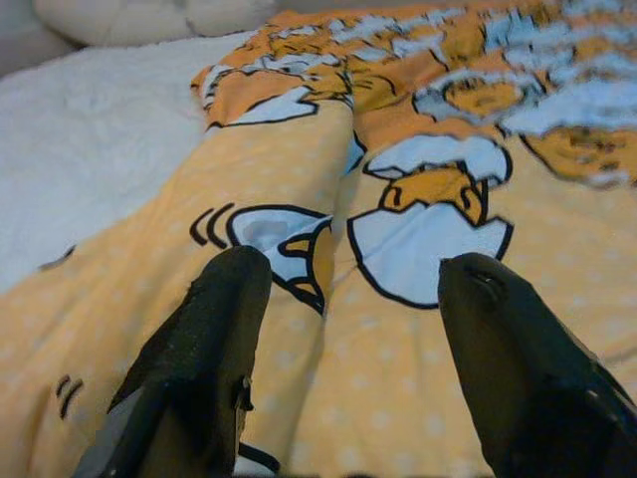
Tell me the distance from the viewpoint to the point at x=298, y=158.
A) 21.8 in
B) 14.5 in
B
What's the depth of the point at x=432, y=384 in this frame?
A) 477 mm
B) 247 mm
B
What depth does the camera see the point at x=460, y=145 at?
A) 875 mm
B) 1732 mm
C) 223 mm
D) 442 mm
D
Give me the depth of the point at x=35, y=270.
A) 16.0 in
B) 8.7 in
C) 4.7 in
A
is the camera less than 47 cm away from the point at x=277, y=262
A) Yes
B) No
A
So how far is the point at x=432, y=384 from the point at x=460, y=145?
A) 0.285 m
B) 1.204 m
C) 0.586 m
A
